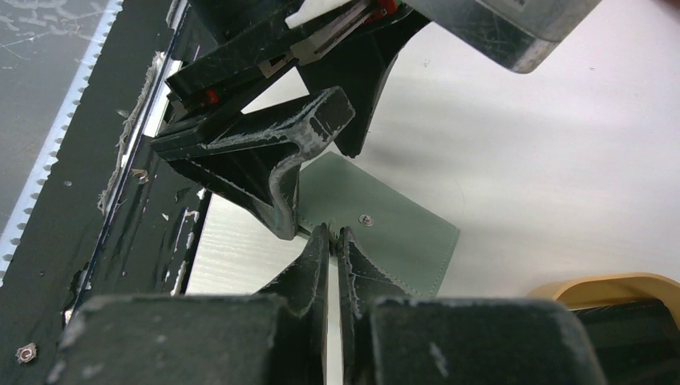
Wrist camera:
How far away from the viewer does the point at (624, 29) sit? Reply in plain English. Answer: The z-distance from the camera to the point at (624, 29) is 11.7 in.
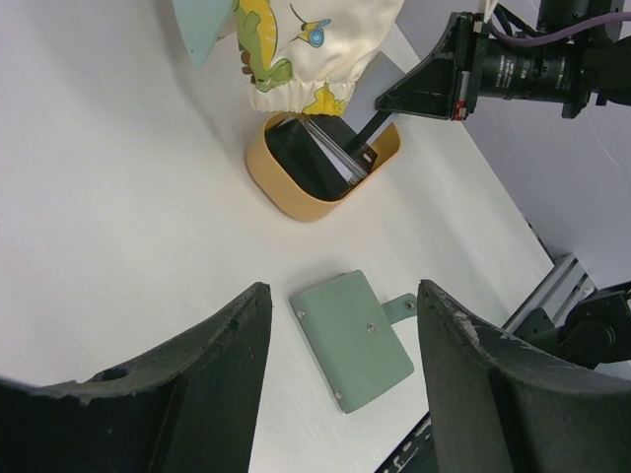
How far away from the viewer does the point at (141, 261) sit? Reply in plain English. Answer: The z-distance from the camera to the point at (141, 261) is 12.4 in.
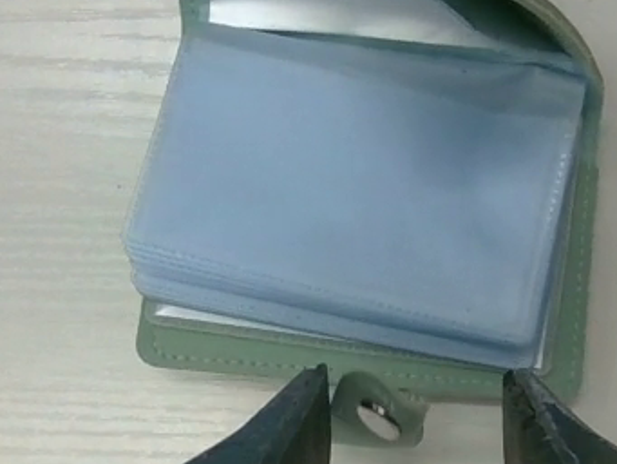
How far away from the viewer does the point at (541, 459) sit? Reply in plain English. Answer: The z-distance from the camera to the point at (541, 459) is 3.7 in.
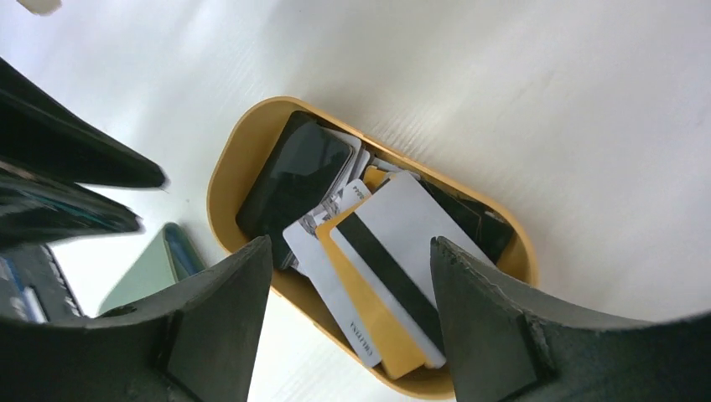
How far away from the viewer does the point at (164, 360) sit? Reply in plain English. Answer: The z-distance from the camera to the point at (164, 360) is 2.6 in.
